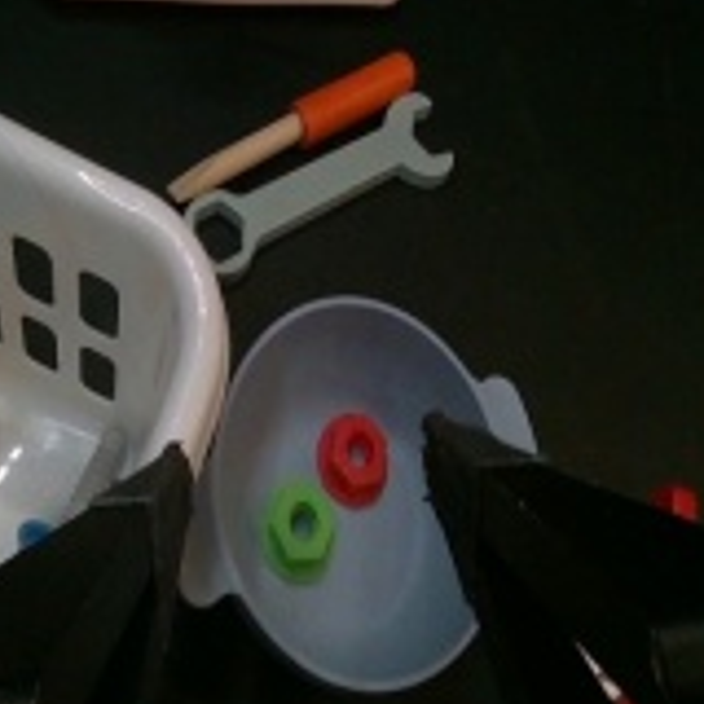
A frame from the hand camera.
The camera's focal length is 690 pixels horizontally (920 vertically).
lens-to-plate seen at (380, 600) distance:
30.4 cm
range to the surface at (371, 33):
41.8 cm
closer: the red nut seen at (354, 455) or the surface at (688, 486):
The red nut seen at (354, 455)
the green nut seen at (301, 530) distance from lens:
30.0 cm
the surface at (376, 468) camera distance:
31.1 cm
the surface at (187, 640) depth estimate:
28.8 cm
